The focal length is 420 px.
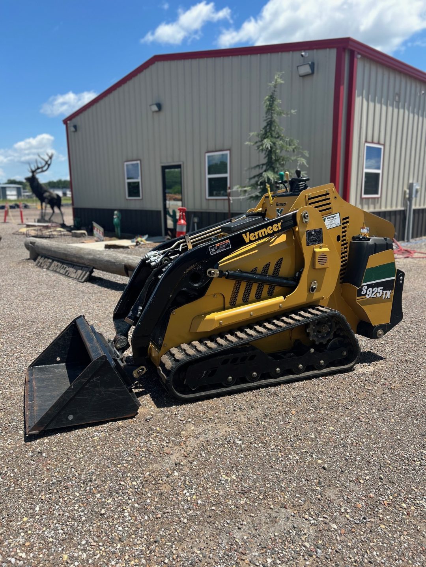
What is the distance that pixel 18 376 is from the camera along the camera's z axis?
4.29 meters

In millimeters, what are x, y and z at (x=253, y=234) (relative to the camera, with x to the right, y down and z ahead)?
(376, -458, 3996)

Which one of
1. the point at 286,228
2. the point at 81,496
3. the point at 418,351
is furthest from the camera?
the point at 418,351

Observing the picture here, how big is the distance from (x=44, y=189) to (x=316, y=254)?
62.6ft

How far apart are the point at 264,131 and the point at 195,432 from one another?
8871 mm

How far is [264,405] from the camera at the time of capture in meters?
3.66

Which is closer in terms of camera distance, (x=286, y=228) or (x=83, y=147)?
(x=286, y=228)

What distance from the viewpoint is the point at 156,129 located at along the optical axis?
14.7m

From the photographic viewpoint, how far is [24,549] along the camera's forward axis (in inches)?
87.1

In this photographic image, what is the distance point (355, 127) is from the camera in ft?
35.4

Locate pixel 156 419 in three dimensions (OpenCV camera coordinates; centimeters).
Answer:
(-46, 111, 346)

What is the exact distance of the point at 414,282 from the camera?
842 cm

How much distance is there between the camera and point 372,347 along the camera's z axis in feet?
16.7

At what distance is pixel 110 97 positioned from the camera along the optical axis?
16.5 meters

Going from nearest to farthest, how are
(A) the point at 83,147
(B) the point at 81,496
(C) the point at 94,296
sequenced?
1. (B) the point at 81,496
2. (C) the point at 94,296
3. (A) the point at 83,147

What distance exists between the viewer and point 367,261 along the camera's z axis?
14.9 ft

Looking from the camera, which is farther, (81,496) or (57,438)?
(57,438)

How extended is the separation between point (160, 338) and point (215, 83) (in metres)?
10.8

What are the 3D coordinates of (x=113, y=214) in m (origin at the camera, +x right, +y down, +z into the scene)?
(-4.10, -2.82, 17.42)

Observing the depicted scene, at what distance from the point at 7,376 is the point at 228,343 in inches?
90.9

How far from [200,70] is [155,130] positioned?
2.74 meters

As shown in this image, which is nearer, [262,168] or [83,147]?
[262,168]

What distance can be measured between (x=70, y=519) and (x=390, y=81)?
514 inches
